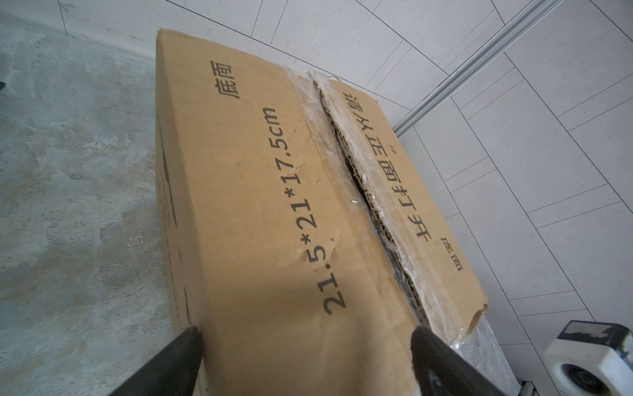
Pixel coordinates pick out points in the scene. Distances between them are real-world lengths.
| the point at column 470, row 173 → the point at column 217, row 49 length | 717mm |
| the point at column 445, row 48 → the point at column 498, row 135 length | 251mm |
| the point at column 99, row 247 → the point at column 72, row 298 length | 45mm |
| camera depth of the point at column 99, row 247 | 215mm |
